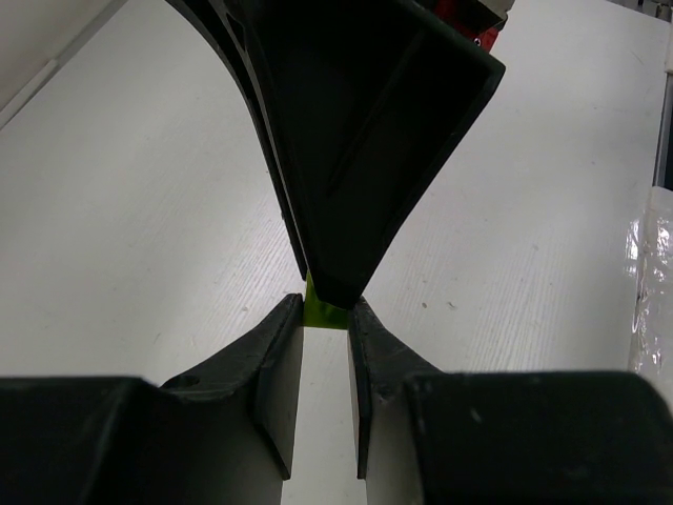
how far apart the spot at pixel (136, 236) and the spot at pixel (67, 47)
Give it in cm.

29 cm

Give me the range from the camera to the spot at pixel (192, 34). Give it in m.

0.52 m

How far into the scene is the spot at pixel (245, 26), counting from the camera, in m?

0.10 m

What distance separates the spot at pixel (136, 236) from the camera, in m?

0.41 m

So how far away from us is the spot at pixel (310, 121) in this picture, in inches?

4 in

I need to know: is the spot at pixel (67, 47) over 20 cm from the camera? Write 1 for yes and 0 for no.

1

